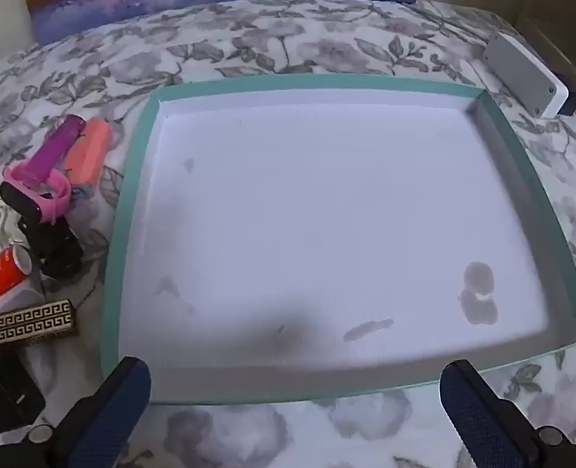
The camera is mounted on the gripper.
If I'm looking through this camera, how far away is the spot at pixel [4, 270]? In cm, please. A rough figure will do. approx. 16 centimetres
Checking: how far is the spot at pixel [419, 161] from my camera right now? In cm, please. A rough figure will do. approx. 25 centimetres
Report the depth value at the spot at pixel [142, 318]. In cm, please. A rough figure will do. approx. 19 centimetres
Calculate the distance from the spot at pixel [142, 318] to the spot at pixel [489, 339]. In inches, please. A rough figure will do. approx. 8 inches
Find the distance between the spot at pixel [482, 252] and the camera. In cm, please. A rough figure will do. approx. 21 centimetres
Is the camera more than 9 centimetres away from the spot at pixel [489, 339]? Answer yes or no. yes
